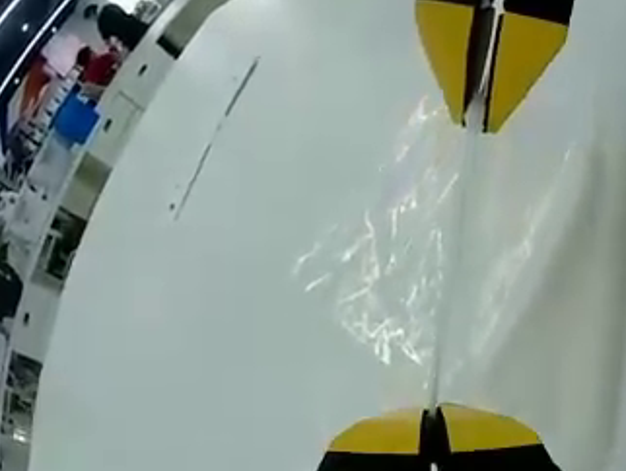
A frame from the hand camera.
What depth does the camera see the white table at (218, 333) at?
14.4 inches.
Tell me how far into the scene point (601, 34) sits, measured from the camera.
8.7 inches.
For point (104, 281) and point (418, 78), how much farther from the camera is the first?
13.5 inches.
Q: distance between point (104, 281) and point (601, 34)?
30.7 inches.
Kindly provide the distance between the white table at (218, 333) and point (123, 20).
168.6 inches.
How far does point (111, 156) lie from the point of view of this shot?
85.2 inches.
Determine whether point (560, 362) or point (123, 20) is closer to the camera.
Point (560, 362).
